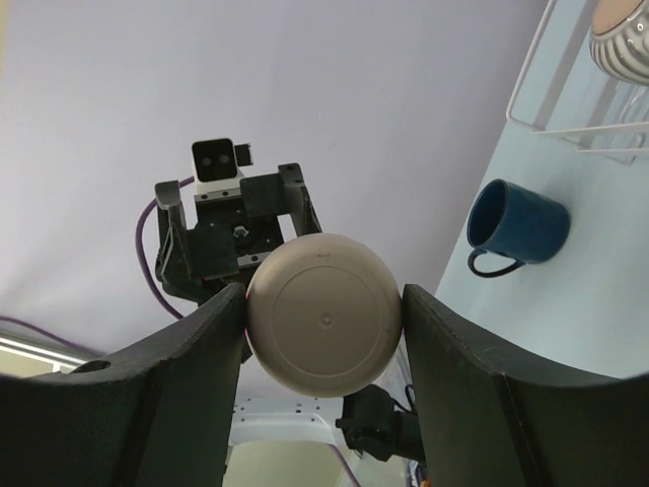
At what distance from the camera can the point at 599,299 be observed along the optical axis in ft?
1.241

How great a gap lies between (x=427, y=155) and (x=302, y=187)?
543mm

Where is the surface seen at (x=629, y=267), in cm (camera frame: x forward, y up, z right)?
(35.8, -2.0, 27.4)

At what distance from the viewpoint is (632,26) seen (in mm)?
281

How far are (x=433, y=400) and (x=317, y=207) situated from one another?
72.4cm

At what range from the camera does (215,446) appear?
0.099 metres

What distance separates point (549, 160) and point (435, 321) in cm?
53.4

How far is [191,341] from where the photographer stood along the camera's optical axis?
8.9cm

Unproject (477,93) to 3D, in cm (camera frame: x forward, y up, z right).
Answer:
(76.7, 29.5, 28.8)

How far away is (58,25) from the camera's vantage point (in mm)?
719

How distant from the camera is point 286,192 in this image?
1.219 ft

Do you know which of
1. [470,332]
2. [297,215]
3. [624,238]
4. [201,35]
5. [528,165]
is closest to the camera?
[470,332]

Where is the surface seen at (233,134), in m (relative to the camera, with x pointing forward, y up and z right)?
(0.774, 0.217, -0.186)

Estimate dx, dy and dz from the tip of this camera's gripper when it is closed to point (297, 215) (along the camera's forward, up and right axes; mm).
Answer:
(191, 42, -26)

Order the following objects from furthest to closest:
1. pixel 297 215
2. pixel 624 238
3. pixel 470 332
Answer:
1. pixel 624 238
2. pixel 297 215
3. pixel 470 332

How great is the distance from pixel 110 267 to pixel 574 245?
2.739ft

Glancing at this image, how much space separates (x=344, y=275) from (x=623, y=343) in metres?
0.331

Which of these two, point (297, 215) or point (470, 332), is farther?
point (297, 215)

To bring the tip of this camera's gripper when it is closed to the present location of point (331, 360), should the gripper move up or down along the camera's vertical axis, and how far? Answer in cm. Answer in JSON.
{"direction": "down", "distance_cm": 2.2}

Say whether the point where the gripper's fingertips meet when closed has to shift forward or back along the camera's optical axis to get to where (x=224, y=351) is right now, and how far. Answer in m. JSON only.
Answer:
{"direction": "back", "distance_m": 0.043}

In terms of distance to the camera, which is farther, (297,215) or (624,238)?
(624,238)

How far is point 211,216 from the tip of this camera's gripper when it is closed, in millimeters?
267

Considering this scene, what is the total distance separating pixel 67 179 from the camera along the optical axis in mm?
785

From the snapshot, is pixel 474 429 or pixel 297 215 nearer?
pixel 474 429

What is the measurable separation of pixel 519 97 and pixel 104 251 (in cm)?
85.8

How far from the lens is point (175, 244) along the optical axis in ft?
1.007

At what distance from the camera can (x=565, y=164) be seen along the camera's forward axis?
1.645 feet
